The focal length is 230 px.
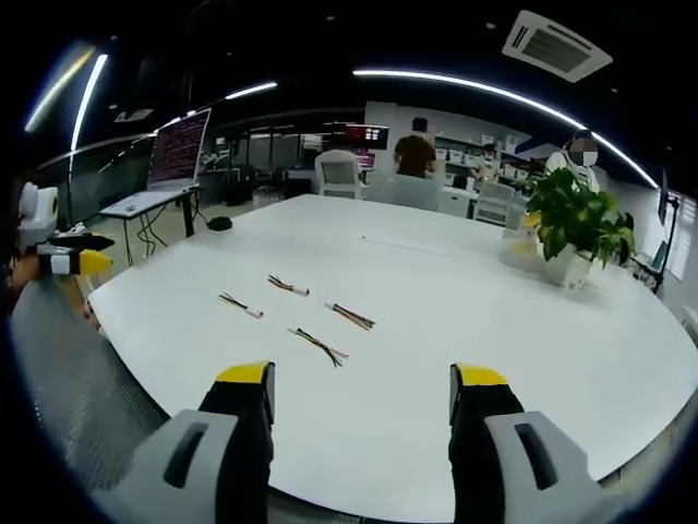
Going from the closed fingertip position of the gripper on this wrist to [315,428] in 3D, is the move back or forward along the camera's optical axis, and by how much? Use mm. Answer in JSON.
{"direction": "forward", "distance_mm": 45}

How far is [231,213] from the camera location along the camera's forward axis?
12.063 feet

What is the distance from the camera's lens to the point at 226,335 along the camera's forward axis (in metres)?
0.26

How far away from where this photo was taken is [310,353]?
0.854 feet

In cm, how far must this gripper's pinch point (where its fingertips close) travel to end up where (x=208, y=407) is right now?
9.5

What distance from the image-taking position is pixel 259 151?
15.130 ft

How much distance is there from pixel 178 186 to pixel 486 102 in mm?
5728

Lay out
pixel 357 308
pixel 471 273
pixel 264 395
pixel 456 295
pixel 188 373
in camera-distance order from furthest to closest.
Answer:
pixel 471 273 > pixel 456 295 > pixel 357 308 > pixel 188 373 > pixel 264 395

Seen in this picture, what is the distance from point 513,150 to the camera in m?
4.12

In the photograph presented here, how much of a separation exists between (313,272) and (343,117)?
17.914ft

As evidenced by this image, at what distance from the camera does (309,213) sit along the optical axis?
0.86m

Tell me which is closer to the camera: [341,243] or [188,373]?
[188,373]

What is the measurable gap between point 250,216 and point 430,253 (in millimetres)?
646

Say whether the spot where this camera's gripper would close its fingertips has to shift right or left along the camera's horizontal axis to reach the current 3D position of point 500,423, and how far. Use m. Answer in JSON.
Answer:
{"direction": "right", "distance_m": 0.034}

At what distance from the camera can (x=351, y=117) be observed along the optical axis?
15.194ft

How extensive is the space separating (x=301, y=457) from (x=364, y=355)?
147mm

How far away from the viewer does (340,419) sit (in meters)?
0.18

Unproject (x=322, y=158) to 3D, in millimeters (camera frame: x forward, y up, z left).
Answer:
(2454, 1239, 411)

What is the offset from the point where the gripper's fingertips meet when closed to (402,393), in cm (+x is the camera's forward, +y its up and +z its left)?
(8.9, -8.2, -3.7)

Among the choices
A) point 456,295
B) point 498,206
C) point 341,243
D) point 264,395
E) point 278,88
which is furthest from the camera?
point 278,88

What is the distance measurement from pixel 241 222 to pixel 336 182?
6.719ft

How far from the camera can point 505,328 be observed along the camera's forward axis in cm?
31.7

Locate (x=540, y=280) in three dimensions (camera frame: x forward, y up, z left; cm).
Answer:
(49.4, -4.0, -50.9)

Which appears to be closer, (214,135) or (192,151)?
(192,151)

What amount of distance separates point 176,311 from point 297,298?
21.2 cm

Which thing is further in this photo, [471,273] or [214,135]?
[214,135]

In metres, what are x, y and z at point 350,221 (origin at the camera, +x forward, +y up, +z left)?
(0.796, 0.156, 0.025)
